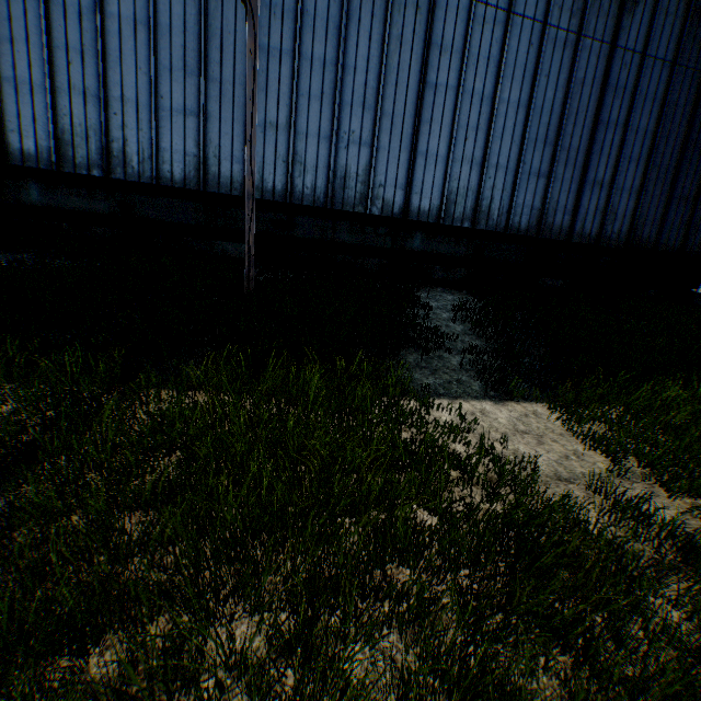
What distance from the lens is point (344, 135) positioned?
484 inches

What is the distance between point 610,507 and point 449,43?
48.9ft

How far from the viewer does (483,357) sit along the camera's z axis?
7996 millimetres

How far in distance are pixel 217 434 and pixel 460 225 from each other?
1274 cm

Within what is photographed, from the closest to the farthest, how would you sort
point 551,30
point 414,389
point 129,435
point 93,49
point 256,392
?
point 129,435, point 256,392, point 414,389, point 93,49, point 551,30

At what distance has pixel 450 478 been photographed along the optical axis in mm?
4410

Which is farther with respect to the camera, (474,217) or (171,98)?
(474,217)

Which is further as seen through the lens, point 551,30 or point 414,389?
point 551,30

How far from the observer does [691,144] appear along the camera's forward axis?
14.6 m

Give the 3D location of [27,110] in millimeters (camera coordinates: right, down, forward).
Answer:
(-9793, -7299, 10641)

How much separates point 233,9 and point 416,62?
610 cm

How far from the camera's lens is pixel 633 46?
1328cm

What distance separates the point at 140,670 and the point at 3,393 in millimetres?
3919

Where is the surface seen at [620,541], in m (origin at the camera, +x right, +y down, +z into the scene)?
(2.80, 1.98, 3.64)

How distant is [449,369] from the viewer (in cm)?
719

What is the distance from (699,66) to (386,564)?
21.7m

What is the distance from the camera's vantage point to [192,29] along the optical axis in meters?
10.9

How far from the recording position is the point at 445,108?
12.7 m

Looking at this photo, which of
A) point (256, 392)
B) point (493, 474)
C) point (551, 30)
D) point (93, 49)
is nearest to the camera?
point (493, 474)

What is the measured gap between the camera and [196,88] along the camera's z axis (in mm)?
11242

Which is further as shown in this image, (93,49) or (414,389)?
(93,49)

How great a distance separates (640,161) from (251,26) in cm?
1594

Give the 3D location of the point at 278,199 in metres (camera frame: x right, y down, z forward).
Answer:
(-2.54, -5.33, 12.41)
